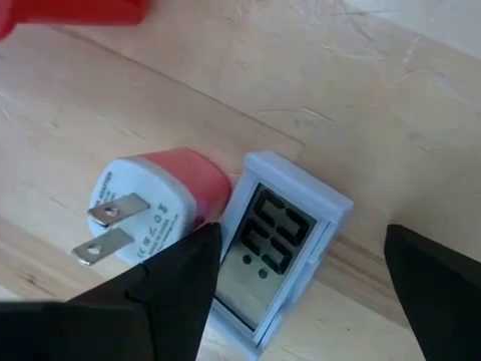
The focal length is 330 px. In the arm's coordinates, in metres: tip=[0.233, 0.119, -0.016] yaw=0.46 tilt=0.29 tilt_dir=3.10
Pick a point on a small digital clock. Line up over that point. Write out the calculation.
Small digital clock: pixel (288, 211)
Spot straight below the gripper: (304, 237)
Error right in the picture: about -0.003 m
Error up in the picture: about 0.012 m
Picture right, in the arm's axes = (cos(yaw), sin(yaw)) = (cos(0.46), sin(0.46)) = (0.896, 0.444)
Picture up, in the arm's axes = (-sin(yaw), cos(yaw)) = (-0.444, 0.896)
Move = error right * picture right + error up * picture up = -0.003 * (0.896, 0.444) + 0.012 * (-0.444, 0.896) = (-0.008, 0.009) m
Goal = tip + move = (0.233, 0.119) + (-0.008, 0.009) = (0.225, 0.128) m
Distance to move = sqrt((-0.008)^2 + 0.009^2) = 0.012 m
Already lined up (within 0.02 m)? 0.012 < 0.02, so yes
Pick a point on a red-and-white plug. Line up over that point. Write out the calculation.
Red-and-white plug: pixel (163, 190)
Spot straight below the gripper: (304, 237)
Error right in the picture: about -0.033 m
Error up in the picture: about 0.021 m
Picture right, in the arm's axes = (cos(yaw), sin(yaw)) = (cos(0.46), sin(0.46)) = (0.896, 0.444)
Picture up, in the arm's axes = (-sin(yaw), cos(yaw)) = (-0.444, 0.896)
Move = error right * picture right + error up * picture up = -0.033 * (0.896, 0.444) + 0.021 * (-0.444, 0.896) = (-0.039, 0.004) m
Goal = tip + move = (0.233, 0.119) + (-0.039, 0.004) = (0.194, 0.123) m
Distance to move = sqrt((-0.039)^2 + 0.004^2) = 0.039 m
Already lined up (within 0.02 m)? 0.039 >= 0.02, so no
